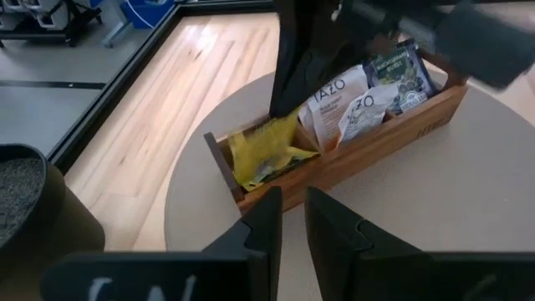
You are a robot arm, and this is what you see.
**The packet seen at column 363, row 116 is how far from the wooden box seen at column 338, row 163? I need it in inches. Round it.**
The distance is about 2 in.

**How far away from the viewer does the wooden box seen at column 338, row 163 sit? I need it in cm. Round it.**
24 cm.

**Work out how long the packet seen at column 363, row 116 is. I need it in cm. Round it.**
Roughly 6 cm.

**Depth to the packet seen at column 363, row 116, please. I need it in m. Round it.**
It's roughly 0.23 m from the lens.

